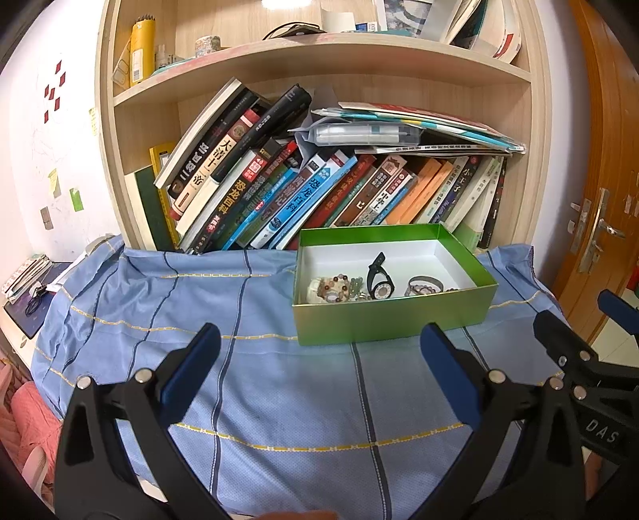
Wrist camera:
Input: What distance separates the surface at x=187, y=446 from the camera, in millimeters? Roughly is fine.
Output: 174 millimeters
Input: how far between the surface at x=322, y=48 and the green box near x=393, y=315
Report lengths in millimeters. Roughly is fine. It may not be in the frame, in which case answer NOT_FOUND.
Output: 386 millimeters
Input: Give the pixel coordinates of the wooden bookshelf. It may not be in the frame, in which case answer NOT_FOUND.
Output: x=326, y=61
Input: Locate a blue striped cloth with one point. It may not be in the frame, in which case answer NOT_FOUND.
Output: x=260, y=372
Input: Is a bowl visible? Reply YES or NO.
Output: NO
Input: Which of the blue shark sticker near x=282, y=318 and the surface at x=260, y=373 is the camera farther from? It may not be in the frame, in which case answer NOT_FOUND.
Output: NOT_FOUND
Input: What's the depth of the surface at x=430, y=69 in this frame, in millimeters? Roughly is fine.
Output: 338 millimeters
